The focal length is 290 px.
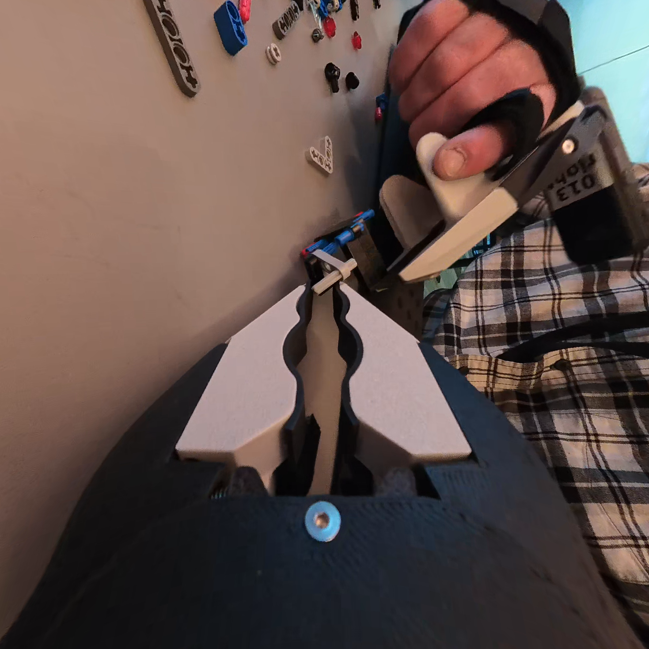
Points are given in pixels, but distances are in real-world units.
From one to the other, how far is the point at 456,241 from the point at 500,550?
12.7 centimetres

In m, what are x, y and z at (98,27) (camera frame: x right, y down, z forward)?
(-0.067, -0.088, 0.085)

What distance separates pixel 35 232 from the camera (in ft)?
0.238

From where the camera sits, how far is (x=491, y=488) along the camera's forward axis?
0.058 meters

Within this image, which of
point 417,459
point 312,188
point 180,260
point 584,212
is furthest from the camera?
point 584,212

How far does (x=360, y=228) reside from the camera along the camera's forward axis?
0.495ft

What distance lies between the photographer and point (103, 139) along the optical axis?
0.085 m

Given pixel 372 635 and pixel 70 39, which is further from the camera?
pixel 70 39

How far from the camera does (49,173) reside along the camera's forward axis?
75mm

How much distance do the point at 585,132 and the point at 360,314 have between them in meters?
0.148

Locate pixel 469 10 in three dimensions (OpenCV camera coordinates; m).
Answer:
(0.074, -0.160, 0.146)

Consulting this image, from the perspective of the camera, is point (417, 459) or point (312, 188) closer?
point (417, 459)

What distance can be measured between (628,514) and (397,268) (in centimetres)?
24.6

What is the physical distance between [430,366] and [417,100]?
168mm

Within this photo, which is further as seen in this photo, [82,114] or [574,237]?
[574,237]

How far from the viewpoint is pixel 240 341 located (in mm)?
96

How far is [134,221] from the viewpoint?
0.299 feet

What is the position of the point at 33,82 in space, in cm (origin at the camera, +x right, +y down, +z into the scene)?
(-7.3, -6.1, 7.3)

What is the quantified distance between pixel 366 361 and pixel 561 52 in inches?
7.39

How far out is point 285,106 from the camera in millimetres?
155

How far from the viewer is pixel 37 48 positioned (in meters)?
0.074

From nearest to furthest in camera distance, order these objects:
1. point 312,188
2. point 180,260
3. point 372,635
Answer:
point 372,635 → point 180,260 → point 312,188

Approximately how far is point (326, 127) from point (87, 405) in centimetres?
19.5
